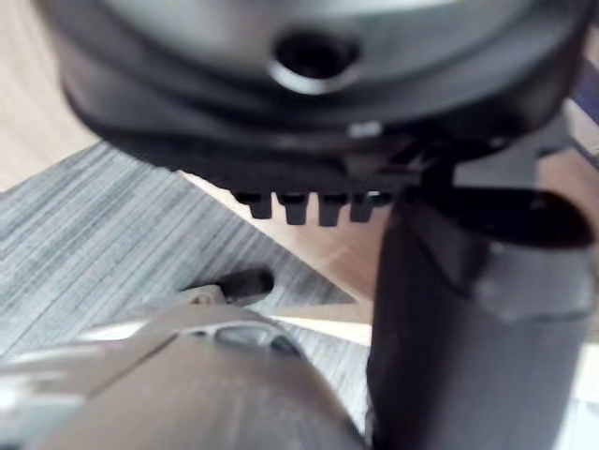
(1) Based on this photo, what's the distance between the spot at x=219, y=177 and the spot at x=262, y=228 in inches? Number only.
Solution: 20.7
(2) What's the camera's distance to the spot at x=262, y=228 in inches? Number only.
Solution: 22.8
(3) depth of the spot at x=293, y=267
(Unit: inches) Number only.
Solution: 23.6
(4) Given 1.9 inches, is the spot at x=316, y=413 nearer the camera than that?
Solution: No
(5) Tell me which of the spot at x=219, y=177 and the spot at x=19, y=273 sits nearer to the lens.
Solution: spot at x=219, y=177
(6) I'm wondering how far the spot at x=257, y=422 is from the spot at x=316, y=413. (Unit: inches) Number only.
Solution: 0.9
